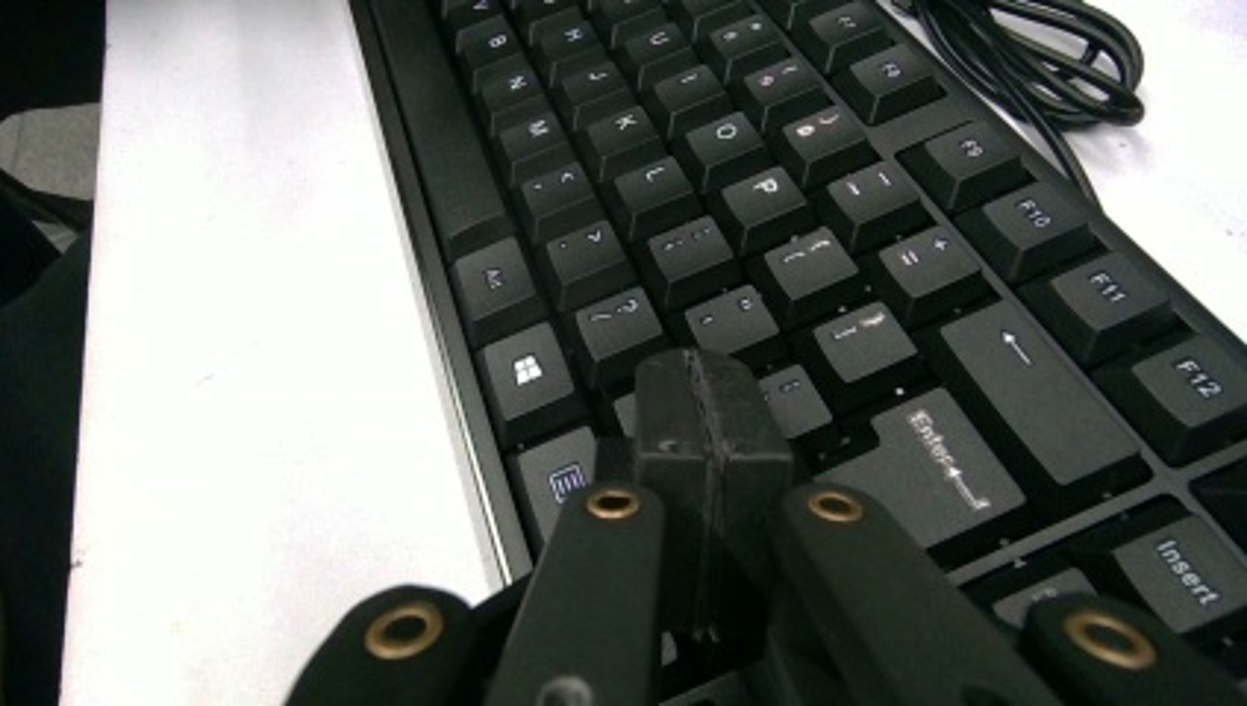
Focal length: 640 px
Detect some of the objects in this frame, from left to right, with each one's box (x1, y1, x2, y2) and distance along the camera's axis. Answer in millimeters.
1. black keyboard: [353, 0, 1247, 680], 114 mm
2. black cable: [894, 0, 1144, 203], 151 mm

